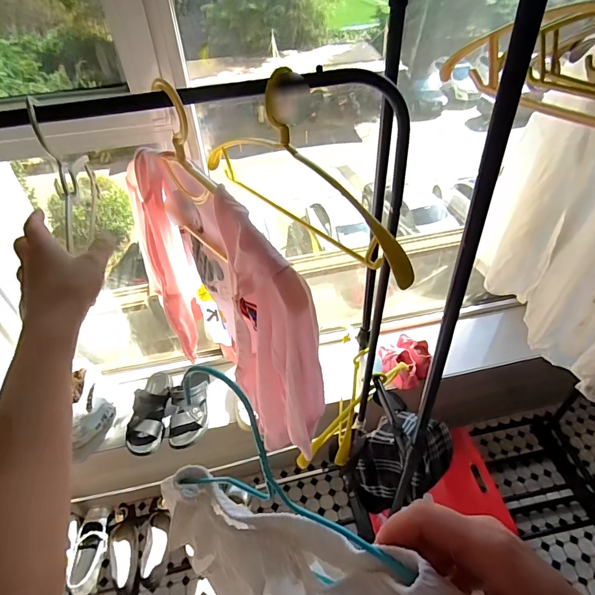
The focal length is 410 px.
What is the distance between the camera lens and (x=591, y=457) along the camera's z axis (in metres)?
1.504

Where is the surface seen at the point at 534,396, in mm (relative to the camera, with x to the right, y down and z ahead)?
(1008, 424, 1727)

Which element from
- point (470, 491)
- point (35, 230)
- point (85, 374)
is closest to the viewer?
point (35, 230)

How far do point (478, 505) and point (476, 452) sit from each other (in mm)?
164

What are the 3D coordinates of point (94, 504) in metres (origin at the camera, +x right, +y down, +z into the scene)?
(-0.617, 0.629, 1.232)

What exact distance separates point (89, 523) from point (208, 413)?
45.3 centimetres

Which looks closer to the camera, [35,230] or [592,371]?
[35,230]

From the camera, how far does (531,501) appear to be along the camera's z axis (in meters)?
1.393

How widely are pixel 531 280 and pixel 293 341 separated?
845mm

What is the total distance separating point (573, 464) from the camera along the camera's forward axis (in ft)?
4.499

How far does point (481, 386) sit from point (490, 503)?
2.165 ft

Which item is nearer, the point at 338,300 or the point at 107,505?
the point at 107,505

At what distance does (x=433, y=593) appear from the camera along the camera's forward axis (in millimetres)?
206

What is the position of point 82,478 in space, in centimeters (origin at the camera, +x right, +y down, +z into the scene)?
(-70.4, 59.2, 133.0)

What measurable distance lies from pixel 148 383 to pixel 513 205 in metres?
1.172

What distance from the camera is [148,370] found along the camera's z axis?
1386 mm

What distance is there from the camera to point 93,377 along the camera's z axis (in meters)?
1.113

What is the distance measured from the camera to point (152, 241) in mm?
630

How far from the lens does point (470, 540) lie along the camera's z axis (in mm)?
210

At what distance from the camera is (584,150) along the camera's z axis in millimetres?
776

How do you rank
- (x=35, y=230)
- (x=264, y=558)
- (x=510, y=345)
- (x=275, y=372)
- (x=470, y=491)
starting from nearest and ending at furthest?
(x=264, y=558), (x=35, y=230), (x=275, y=372), (x=470, y=491), (x=510, y=345)

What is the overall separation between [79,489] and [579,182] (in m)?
1.607

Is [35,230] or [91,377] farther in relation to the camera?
[91,377]
